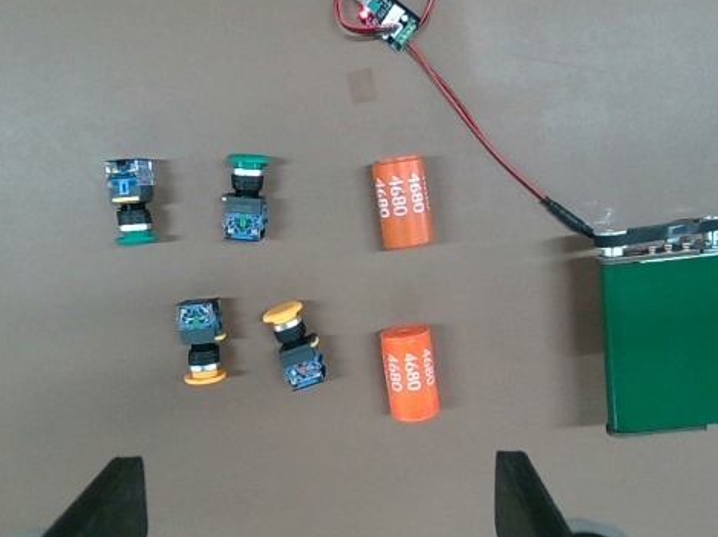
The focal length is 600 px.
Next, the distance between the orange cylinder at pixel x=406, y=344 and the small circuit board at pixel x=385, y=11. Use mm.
300 mm
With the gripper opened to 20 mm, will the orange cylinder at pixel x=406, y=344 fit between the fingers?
No
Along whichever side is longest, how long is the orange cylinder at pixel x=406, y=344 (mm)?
89 mm
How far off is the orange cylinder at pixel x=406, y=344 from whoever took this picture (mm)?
533 mm
